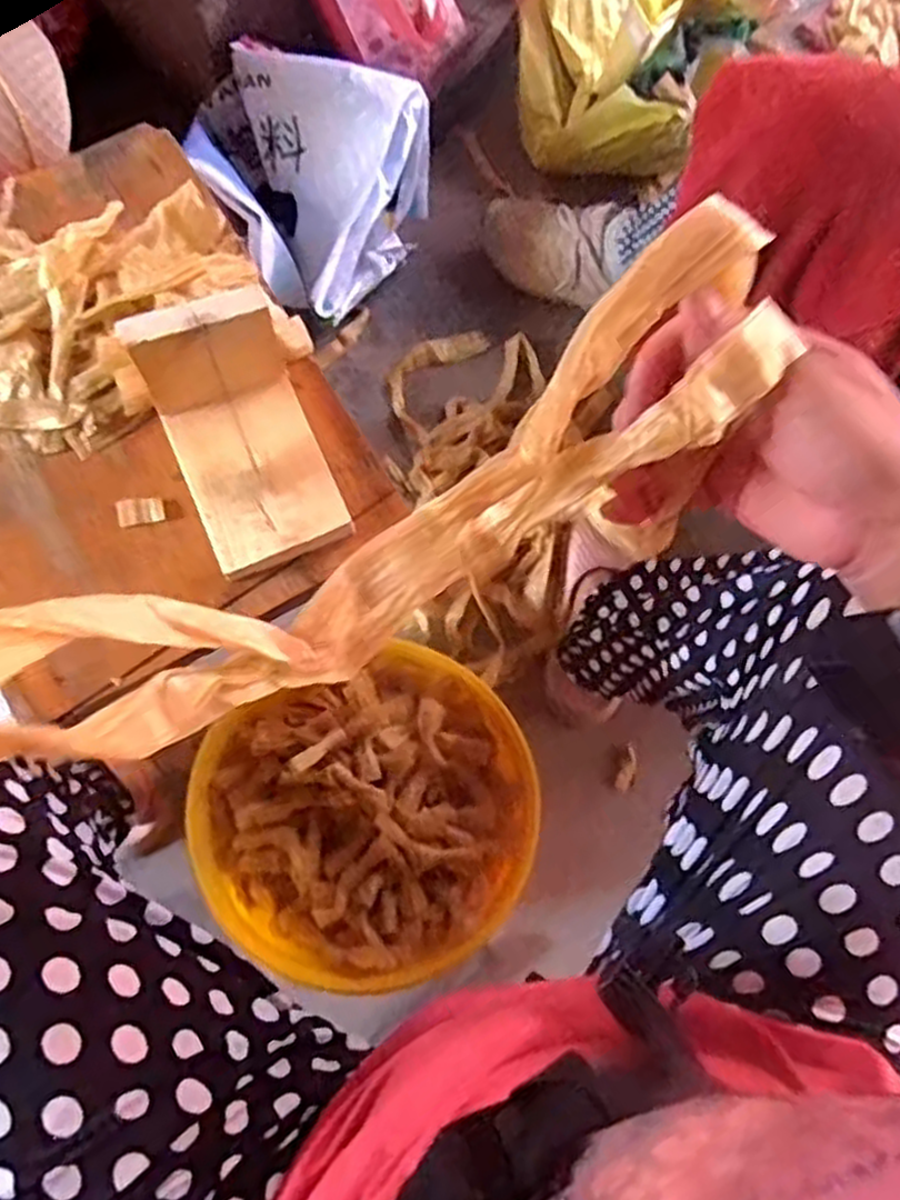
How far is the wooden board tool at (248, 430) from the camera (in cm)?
44.9
